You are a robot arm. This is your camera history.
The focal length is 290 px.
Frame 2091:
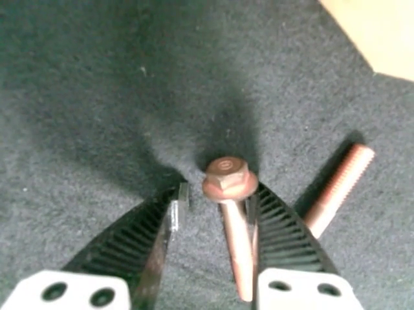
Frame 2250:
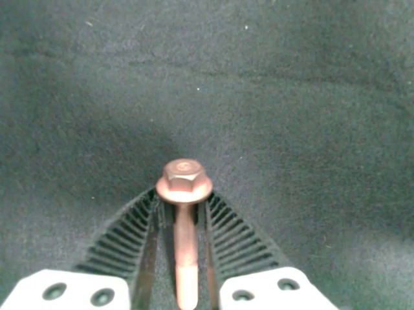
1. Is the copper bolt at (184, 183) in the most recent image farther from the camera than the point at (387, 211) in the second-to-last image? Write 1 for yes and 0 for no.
0
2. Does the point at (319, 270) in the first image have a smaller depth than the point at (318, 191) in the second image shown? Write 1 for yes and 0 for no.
1
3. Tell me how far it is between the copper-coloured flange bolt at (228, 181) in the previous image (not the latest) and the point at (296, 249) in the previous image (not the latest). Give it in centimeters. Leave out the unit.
3.2
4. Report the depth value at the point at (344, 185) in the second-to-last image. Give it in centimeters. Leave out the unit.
12.3
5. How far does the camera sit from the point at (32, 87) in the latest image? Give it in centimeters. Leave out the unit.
13.4
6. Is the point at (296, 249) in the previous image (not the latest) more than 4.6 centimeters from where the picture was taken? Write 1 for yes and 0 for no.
1
